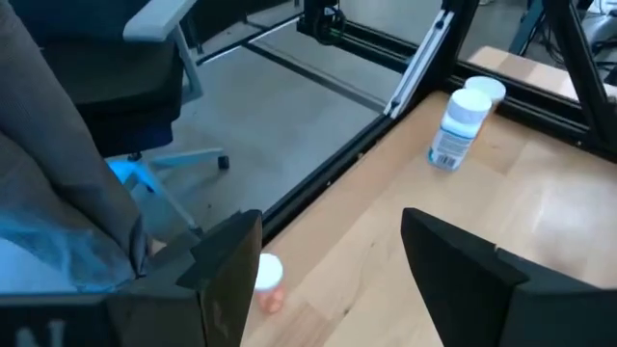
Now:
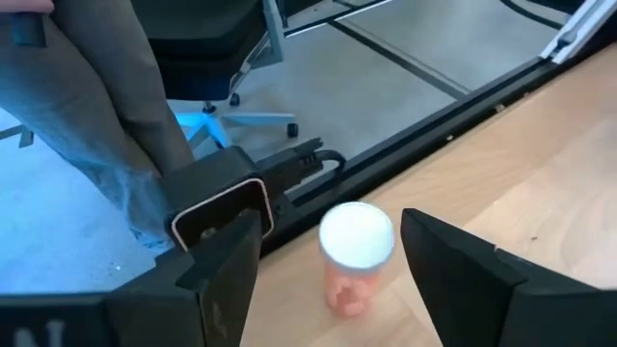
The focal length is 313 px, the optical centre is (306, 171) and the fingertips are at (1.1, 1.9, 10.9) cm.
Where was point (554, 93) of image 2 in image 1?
[392, 140]
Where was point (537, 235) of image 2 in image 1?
[374, 242]
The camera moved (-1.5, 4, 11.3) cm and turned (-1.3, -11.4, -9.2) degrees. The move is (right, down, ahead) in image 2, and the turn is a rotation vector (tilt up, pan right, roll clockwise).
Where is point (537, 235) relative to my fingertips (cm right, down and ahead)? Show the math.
Match in image 1: (374, 242)
Lens distortion: small
Without the rotation = (374, 242) rotated by (1.3, 11.4, 9.2) degrees = (429, 254)
Disparity in x = 429 - 537 = -108 px
Pixels from centre = 429 - 306 = 123 px
Depth = (focal length * move right - pixels from centre * move ahead) / disparity = (313 * (-1.5) - 123 * 11.3) / (-108) = (-469.5 - 1389.9) / (-108) = -1859.4 / (-108) = 17.2 cm
Right of the camera ≈ 12.9 cm
Down from the camera ≈ 3.6 cm
Offset = (right, down, depth) - fingertips = (12.9, 3.6, 17.2) - (1.1, 1.9, 10.9) = (11.8, 1.7, 6.3) cm
Between the fingers? no
